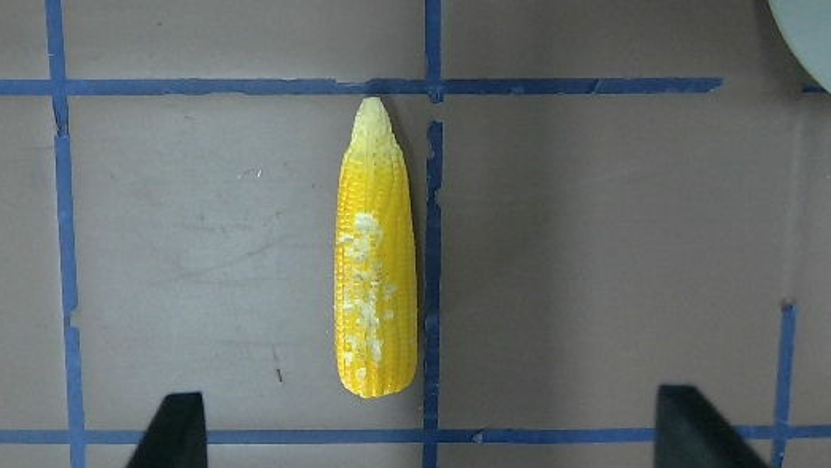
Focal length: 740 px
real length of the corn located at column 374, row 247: 0.182 metres.
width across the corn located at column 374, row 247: 0.049 metres.
